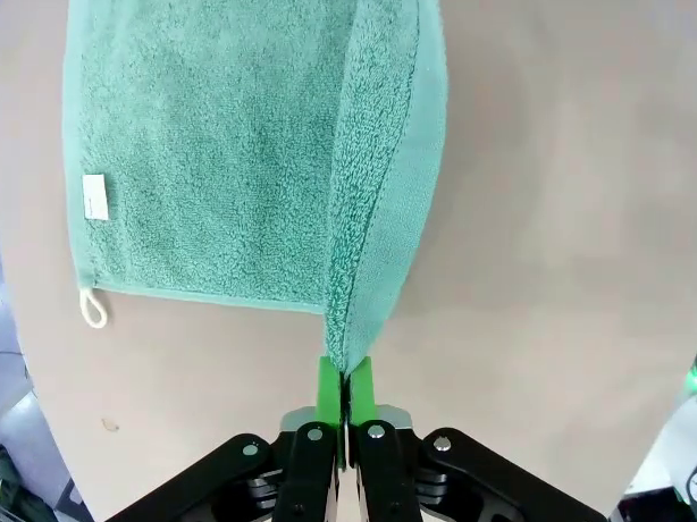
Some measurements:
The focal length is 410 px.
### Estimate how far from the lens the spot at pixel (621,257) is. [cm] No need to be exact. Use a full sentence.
The distance between the lens and the spot at pixel (621,257) is 22 cm.

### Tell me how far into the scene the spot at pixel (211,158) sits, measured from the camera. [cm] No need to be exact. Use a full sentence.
Seen from the camera, the spot at pixel (211,158) lies at a depth of 23 cm.

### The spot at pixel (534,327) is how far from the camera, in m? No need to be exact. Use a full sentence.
The z-distance from the camera to the spot at pixel (534,327) is 0.25 m.

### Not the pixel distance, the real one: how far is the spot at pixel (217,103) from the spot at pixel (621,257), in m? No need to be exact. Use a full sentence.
Between the spot at pixel (217,103) and the spot at pixel (621,257), the distance is 0.27 m.

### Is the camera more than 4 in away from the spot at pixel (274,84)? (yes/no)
yes

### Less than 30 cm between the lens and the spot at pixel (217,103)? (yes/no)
yes

